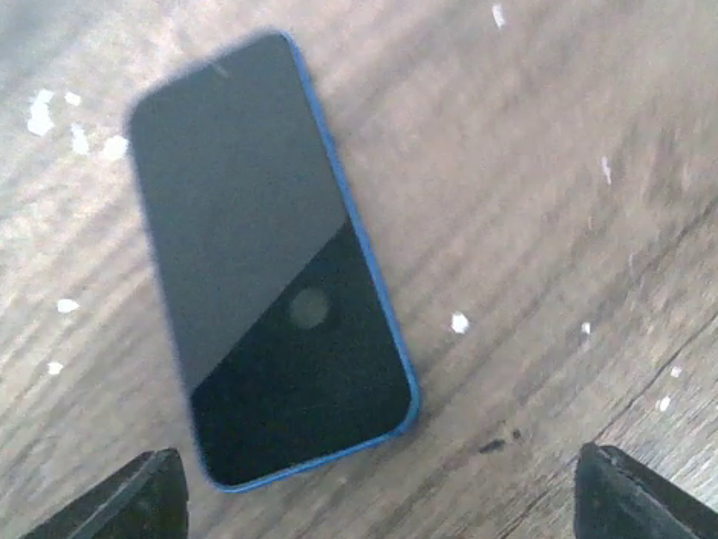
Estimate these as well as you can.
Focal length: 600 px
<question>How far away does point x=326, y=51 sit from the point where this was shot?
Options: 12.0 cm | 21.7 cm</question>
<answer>21.7 cm</answer>
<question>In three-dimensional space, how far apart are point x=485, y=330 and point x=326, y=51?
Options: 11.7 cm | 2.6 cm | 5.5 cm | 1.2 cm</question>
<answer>11.7 cm</answer>
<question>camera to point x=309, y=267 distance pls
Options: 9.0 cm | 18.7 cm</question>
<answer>18.7 cm</answer>
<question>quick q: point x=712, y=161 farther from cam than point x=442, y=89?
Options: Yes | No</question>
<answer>No</answer>
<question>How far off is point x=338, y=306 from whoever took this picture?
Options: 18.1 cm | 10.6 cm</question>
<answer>18.1 cm</answer>
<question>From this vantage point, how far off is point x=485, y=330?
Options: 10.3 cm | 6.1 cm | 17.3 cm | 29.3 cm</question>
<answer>17.3 cm</answer>
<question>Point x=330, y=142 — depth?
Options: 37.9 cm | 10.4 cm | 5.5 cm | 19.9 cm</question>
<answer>19.9 cm</answer>
